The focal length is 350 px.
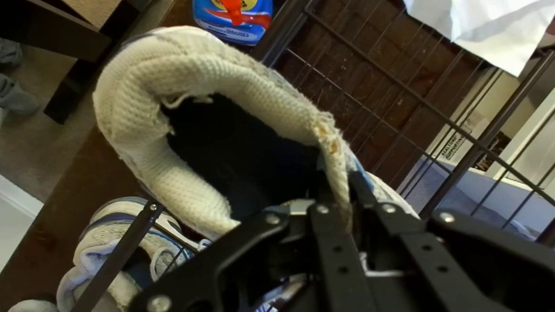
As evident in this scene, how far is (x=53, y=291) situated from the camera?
2.005 ft

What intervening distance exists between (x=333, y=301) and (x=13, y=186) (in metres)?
1.648

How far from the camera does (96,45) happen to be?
3.750 feet

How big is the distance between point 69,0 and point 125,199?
1.155 meters

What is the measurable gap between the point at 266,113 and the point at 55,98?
135.6 centimetres

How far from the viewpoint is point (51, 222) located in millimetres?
593

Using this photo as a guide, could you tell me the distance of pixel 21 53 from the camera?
128.7cm

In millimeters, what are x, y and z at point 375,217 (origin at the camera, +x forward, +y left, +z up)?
(125, -35, -22)

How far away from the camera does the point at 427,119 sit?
604 millimetres

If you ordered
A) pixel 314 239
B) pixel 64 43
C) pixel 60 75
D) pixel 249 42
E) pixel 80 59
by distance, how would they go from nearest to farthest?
pixel 314 239
pixel 249 42
pixel 64 43
pixel 80 59
pixel 60 75

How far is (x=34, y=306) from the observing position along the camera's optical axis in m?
0.421

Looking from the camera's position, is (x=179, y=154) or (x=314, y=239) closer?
(x=314, y=239)

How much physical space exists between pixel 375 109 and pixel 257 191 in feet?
1.594

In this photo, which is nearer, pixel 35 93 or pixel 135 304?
pixel 135 304

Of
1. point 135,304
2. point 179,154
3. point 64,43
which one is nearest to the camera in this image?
point 135,304

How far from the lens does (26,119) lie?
1.332 metres

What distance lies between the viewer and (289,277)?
12.5cm

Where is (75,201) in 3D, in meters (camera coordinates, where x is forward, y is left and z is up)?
(0.591, 0.342, -0.077)

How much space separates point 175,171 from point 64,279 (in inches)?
14.75

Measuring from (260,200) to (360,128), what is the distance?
473 millimetres

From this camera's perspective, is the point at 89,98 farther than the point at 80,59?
Yes

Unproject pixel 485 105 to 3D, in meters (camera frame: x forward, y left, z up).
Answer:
(0.631, -0.371, 0.090)

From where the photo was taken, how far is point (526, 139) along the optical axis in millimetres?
801
